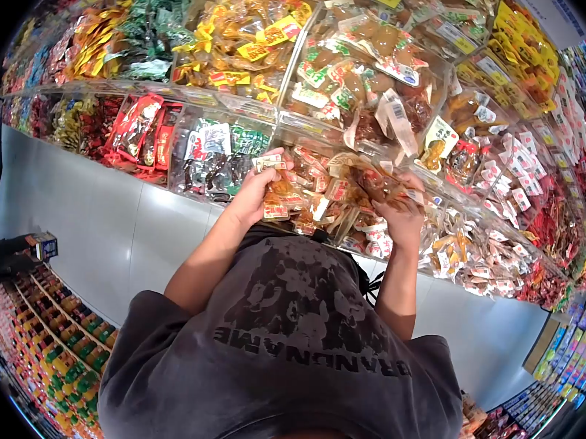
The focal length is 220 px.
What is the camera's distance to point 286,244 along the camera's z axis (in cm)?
42.9

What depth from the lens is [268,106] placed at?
379 millimetres

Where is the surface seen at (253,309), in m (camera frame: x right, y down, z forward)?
(-0.048, 0.109, 0.256)

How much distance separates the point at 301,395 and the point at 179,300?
0.264 metres

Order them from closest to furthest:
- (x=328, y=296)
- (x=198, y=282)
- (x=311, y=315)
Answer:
(x=311, y=315)
(x=328, y=296)
(x=198, y=282)

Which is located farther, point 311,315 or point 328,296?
point 328,296

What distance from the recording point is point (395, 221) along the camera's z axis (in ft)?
1.092

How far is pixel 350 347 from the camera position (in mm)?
220

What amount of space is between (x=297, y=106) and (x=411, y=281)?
39.1 centimetres

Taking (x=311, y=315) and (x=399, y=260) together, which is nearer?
(x=311, y=315)

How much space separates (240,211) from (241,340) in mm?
246

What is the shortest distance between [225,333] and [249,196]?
9.74 inches

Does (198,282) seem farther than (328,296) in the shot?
Yes

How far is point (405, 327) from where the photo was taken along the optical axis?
0.363 m

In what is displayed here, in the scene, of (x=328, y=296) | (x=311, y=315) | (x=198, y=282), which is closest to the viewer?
(x=311, y=315)

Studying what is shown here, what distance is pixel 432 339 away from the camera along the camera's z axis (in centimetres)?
30.0

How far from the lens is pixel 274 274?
0.332 metres

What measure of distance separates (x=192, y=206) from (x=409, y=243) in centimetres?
234.3

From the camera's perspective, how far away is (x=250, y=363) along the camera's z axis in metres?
0.174

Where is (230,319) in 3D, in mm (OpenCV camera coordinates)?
(-71, 111, 227)

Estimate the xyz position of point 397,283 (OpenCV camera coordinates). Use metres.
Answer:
(0.189, 0.116, 0.364)

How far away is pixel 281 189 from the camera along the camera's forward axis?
0.417m

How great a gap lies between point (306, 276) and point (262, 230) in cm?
23.7
